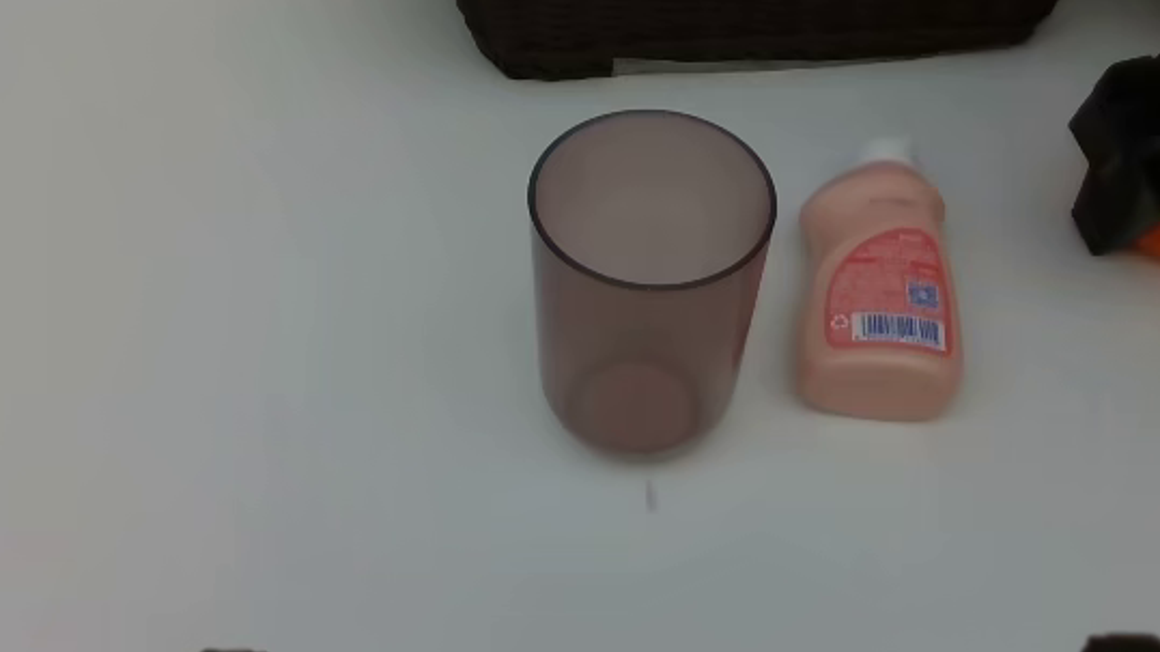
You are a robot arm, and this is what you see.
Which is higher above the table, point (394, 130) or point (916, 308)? point (916, 308)
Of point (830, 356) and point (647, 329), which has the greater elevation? point (647, 329)
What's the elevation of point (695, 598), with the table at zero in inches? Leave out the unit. 0.0
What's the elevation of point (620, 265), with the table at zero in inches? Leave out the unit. 3.0
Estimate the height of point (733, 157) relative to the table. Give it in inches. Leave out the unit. 3.8
